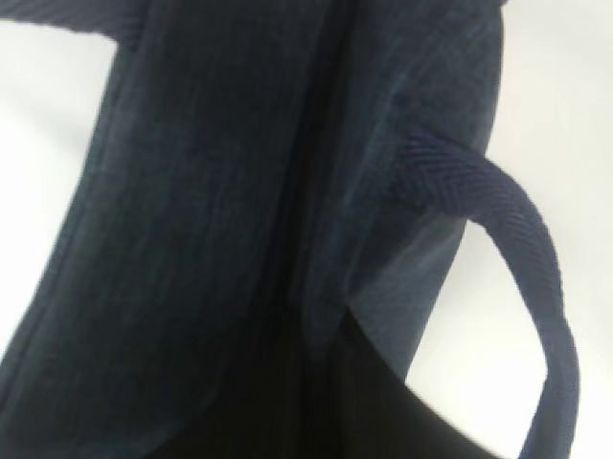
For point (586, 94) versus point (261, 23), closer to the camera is point (261, 23).
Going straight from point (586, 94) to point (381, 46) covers 18.9 cm.
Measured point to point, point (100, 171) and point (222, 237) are 3.3 cm apart.
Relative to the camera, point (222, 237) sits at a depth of 12.1 cm.
